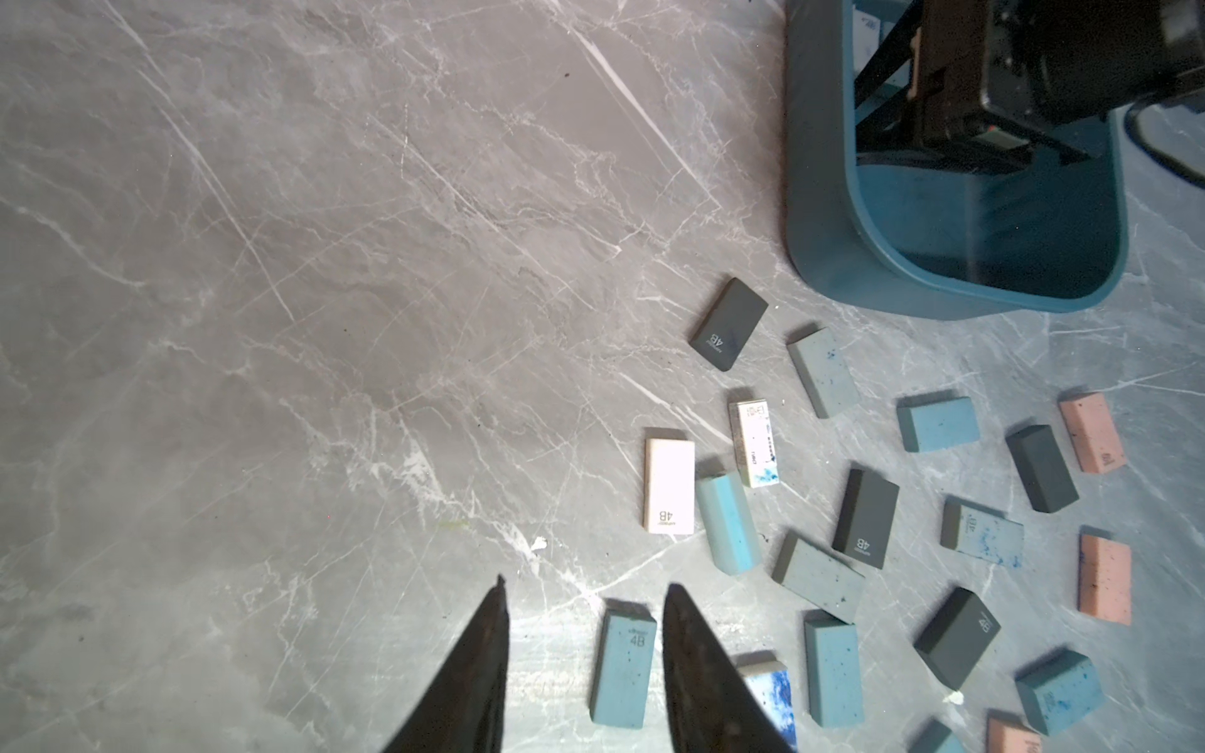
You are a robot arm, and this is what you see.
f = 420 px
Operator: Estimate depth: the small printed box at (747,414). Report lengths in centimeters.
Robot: About 22.4 cm.
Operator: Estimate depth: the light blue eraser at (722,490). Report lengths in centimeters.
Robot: About 21.4 cm.
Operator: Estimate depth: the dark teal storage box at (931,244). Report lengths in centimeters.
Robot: About 27.1 cm.
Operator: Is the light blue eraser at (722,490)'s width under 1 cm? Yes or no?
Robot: No.
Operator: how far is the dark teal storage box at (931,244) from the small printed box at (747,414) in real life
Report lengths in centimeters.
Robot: About 17.3 cm.
